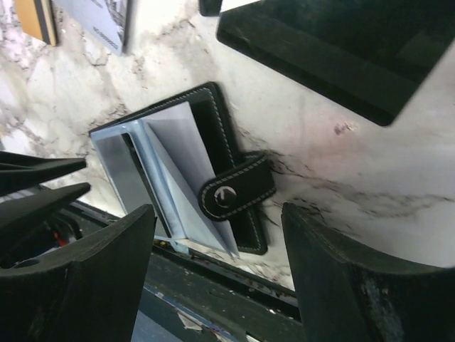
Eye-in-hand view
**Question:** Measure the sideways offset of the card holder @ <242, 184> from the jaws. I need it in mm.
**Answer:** 12 to the right

